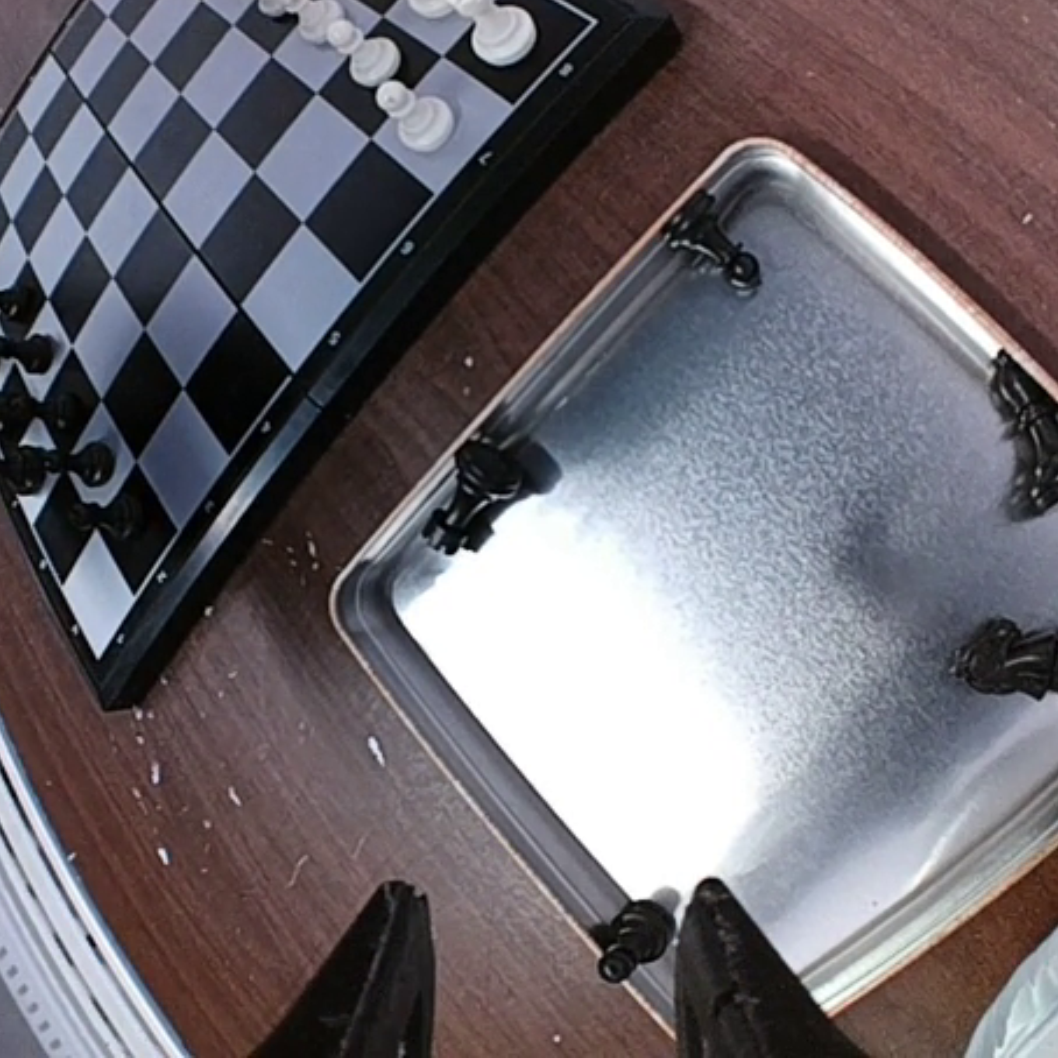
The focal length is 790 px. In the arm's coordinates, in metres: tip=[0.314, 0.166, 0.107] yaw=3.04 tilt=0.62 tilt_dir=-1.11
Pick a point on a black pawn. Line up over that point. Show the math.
Black pawn: pixel (1035, 662)
Where the gripper would land: (695, 753)
Offset right in the picture ~ 0.079 m
Offset up in the picture ~ 0.021 m
Picture right, in the arm's axes = (cos(yaw), sin(yaw)) = (cos(3.04), sin(3.04)) = (-0.995, 0.101)
Picture up, in the arm's axes = (-sin(yaw), cos(yaw)) = (-0.101, -0.995)
Move = offset right * picture right + offset up * picture up = 0.079 * (-0.995, 0.101) + 0.021 * (-0.101, -0.995) = (-0.081, -0.013) m
New position = tip + move = (0.314, 0.166) + (-0.081, -0.013) = (0.233, 0.153) m
Length of the move = sqrt((-0.081)**2 + (-0.013)**2) = 0.082 m
Lined up already (within 0.02 m)? 0.082 >= 0.02, so no
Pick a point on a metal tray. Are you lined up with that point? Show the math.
Metal tray: pixel (679, 679)
Where the gripper would land: (695, 753)
Offset right in the picture ~ -0.003 m
Offset up in the picture ~ 0.019 m
Picture right, in the arm's axes = (cos(yaw), sin(yaw)) = (cos(3.04), sin(3.04)) = (-0.995, 0.101)
Picture up, in the arm's axes = (-sin(yaw), cos(yaw)) = (-0.101, -0.995)
Move = offset right * picture right + offset up * picture up = -0.003 * (-0.995, 0.101) + 0.019 * (-0.101, -0.995) = (0.001, -0.019) m
New position = tip + move = (0.314, 0.166) + (0.001, -0.019) = (0.315, 0.147) m
Length of the move = sqrt(0.001**2 + (-0.019)**2) = 0.019 m
Lined up (within 0.02 m)? 0.019 < 0.02, so yes
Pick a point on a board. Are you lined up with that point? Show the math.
Board: pixel (234, 243)
Where the gripper would land: (695, 753)
Offset right in the picture ~ -0.131 m
Offset up in the picture ~ 0.148 m
Picture right, in the arm's axes = (cos(yaw), sin(yaw)) = (cos(3.04), sin(3.04)) = (-0.995, 0.101)
Picture up, in the arm's axes = (-sin(yaw), cos(yaw)) = (-0.101, -0.995)
Move = offset right * picture right + offset up * picture up = -0.131 * (-0.995, 0.101) + 0.148 * (-0.101, -0.995) = (0.115, -0.160) m
New position = tip + move = (0.314, 0.166) + (0.115, -0.160) = (0.429, 0.006) m
Length of the move = sqrt(0.115**2 + (-0.160)**2) = 0.197 m
Lined up (within 0.02 m)? 0.197 >= 0.02, so no
